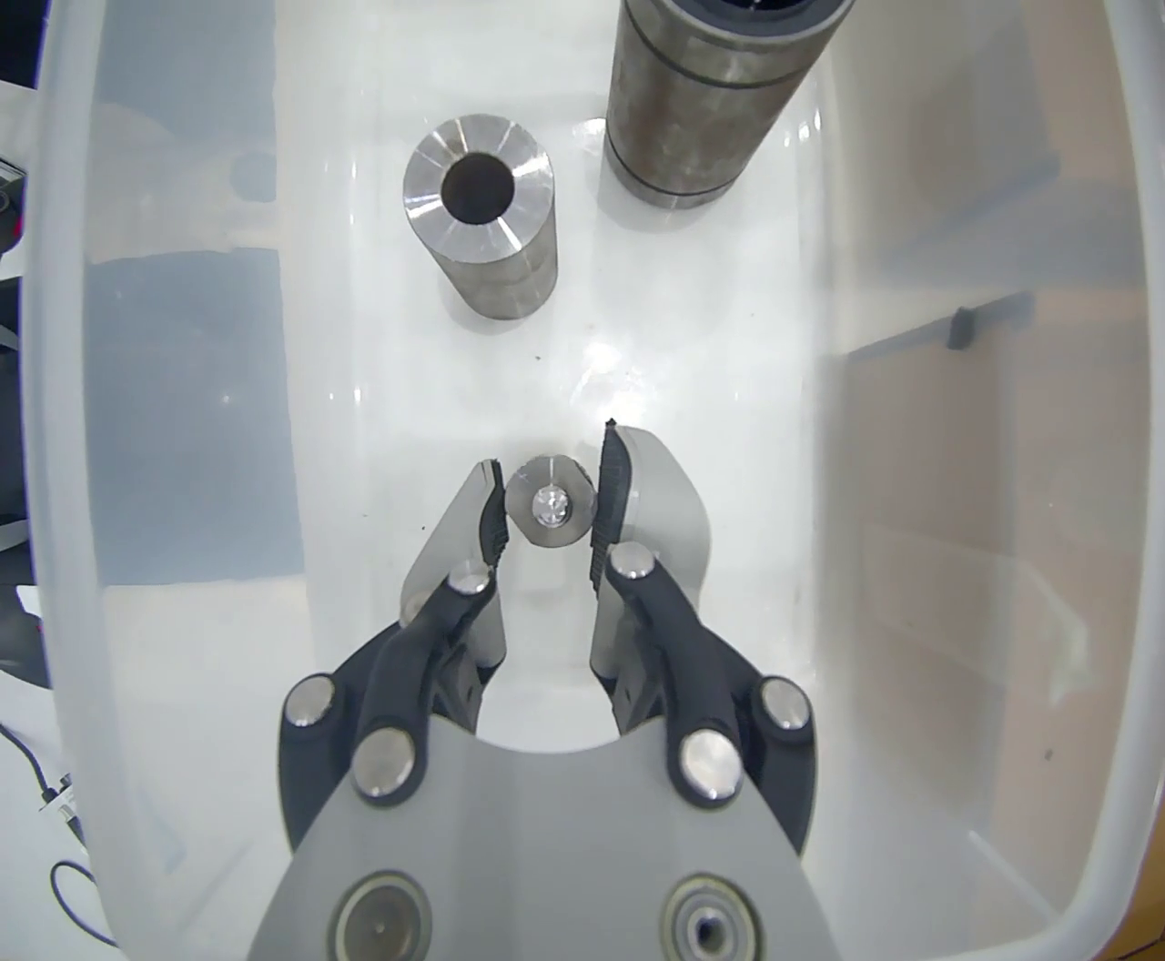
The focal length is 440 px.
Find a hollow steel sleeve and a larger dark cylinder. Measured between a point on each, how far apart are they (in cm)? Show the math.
Hollow steel sleeve: pixel (480, 219), depth ≈ 11.4 cm
Larger dark cylinder: pixel (701, 100), depth ≈ 10.0 cm
Offset in the image plane ≈ 6.0 cm
Depth offset = 11.4 − 10.0 = 1.4 cm
Straight-line distance = √(offset in the image plane² + depth offset²) = √(6.0² + 1.4²) = 6.2 cm
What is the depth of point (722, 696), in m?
0.066
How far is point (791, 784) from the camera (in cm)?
5.9
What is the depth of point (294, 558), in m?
0.163
